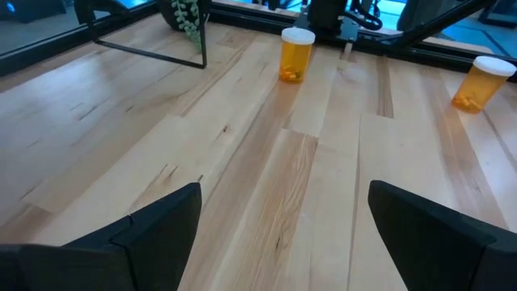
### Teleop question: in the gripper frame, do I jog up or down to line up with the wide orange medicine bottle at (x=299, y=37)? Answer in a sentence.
Move the gripper up.

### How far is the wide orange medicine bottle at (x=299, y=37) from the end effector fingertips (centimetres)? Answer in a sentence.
The gap is 29.3 cm.

